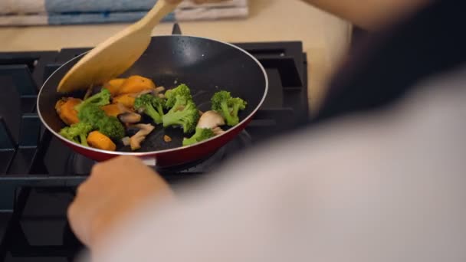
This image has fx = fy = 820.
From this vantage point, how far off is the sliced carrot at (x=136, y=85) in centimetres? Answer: 94.2 centimeters
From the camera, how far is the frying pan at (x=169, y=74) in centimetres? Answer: 98.7 centimeters
